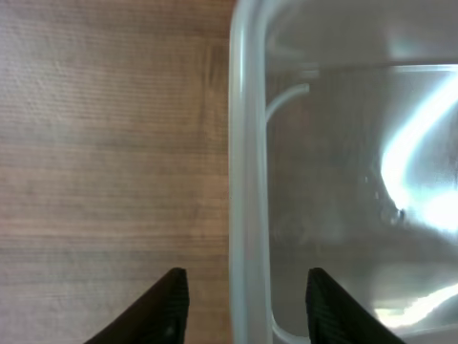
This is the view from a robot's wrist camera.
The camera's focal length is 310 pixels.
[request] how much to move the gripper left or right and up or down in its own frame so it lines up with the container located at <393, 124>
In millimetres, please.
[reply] Aligning the claw with the container located at <393, 124> in the end effector's frame takes 77 millimetres to the right and 23 millimetres up.
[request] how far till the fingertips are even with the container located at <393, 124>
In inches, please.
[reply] Estimated 3.5 inches.
